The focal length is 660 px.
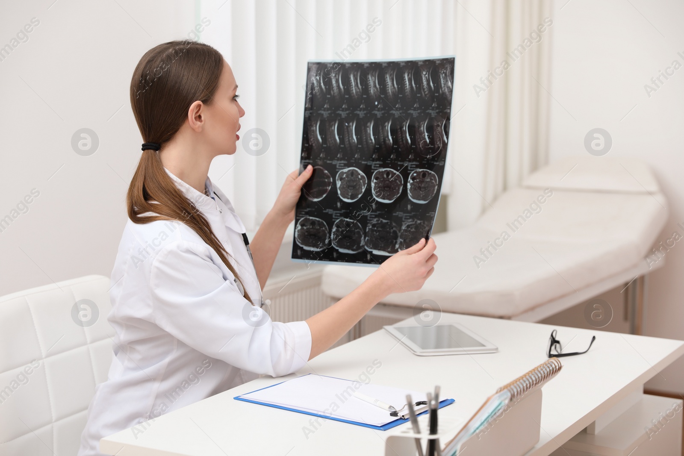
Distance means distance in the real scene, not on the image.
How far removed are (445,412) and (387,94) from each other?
0.76 metres

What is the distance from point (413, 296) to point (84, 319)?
1.09 metres

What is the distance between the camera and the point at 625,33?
317cm

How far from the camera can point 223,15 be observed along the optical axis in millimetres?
2178

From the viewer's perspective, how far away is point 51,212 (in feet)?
5.85

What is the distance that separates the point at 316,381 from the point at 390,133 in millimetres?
608

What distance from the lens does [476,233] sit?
3.05 metres

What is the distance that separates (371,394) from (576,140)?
2.68 meters

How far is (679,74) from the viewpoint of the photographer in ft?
9.91

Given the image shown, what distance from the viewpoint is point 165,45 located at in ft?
4.15

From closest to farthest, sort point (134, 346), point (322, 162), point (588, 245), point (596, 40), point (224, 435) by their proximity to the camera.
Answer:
point (224, 435), point (134, 346), point (322, 162), point (588, 245), point (596, 40)

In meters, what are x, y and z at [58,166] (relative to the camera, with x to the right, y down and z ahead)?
(-0.78, -0.17, 1.79)

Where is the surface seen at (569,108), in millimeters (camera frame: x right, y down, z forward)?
(1186, -624, 3412)

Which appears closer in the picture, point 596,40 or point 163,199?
point 163,199

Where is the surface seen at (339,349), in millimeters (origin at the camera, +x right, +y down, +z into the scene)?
(-5, 270, 1455)

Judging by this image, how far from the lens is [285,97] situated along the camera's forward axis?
2465 millimetres

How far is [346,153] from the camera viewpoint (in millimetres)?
1555

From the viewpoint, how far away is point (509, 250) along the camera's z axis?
276cm

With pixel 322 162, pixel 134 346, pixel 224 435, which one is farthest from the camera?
pixel 322 162

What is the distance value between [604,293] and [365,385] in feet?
7.51

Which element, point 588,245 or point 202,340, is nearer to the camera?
point 202,340

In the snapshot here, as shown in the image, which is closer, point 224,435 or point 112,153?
point 224,435

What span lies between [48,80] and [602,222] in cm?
223
